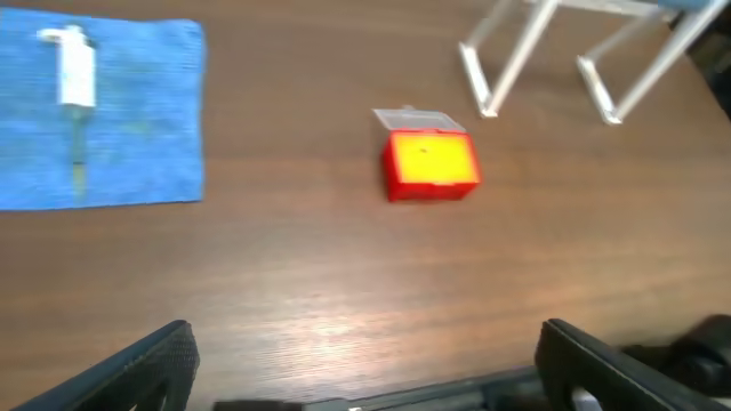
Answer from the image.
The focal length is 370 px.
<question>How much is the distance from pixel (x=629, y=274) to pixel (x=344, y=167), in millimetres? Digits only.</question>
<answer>490</answer>
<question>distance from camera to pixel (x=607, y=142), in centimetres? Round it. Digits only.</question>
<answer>71</answer>
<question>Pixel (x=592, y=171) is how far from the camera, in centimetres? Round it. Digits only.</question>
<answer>67</answer>
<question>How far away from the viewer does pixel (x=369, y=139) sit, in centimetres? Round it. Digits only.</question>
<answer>57</answer>
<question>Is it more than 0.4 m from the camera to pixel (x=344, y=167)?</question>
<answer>yes</answer>
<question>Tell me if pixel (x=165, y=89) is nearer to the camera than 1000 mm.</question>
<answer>yes</answer>
